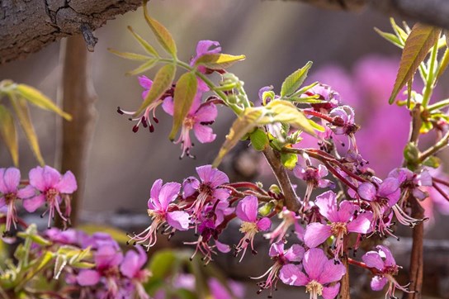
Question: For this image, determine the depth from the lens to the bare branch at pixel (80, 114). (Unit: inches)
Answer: 27.7 in

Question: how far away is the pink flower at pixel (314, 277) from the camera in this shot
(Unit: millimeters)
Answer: 492 mm

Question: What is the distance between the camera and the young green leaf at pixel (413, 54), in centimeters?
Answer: 50.8 cm

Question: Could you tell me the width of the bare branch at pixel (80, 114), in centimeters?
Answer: 1.9 cm

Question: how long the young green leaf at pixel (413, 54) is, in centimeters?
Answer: 3.6 cm

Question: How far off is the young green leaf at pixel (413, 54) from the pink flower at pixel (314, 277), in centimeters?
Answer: 10.3 cm

